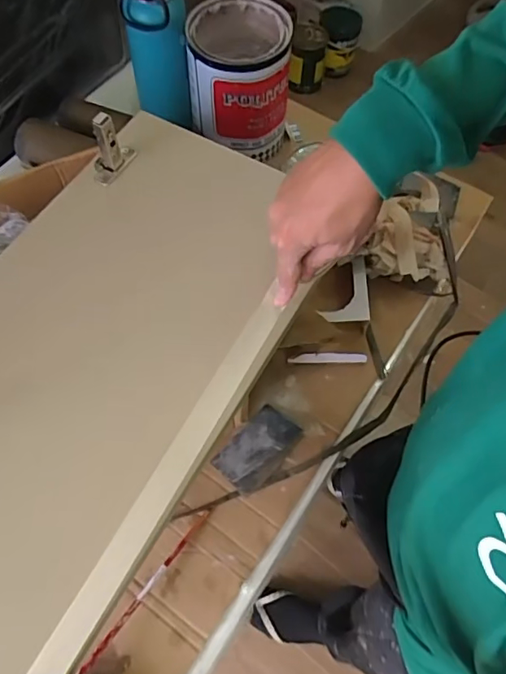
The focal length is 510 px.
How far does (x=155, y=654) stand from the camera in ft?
1.903

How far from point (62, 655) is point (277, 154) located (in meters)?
0.804

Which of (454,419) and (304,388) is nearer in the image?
(454,419)

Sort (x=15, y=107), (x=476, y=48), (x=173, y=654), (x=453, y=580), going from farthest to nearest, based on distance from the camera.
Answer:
(x=15, y=107) → (x=173, y=654) → (x=453, y=580) → (x=476, y=48)

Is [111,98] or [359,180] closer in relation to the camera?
[359,180]

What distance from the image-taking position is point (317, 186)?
1.246 feet

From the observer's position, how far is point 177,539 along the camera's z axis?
0.633m

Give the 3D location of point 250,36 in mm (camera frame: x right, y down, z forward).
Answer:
(-4, -496, 832)

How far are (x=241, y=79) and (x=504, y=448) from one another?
634 millimetres

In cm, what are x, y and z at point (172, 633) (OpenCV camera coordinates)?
(-9.2, 34.4, 59.0)

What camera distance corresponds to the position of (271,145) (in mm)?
877

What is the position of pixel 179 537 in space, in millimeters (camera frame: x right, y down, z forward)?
(-91, 250, 634)

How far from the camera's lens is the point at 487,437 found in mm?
372

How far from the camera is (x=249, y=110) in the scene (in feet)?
2.644

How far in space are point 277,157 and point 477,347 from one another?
0.565m

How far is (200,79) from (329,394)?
20.01 inches

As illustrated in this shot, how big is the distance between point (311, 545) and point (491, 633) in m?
0.978

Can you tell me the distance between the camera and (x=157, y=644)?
58.6 centimetres

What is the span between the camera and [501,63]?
1.130 feet

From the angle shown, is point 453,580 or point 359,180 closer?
point 359,180

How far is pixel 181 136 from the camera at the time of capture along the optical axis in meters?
0.615

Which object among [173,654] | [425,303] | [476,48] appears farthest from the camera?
[425,303]

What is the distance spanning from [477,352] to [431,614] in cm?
24.9
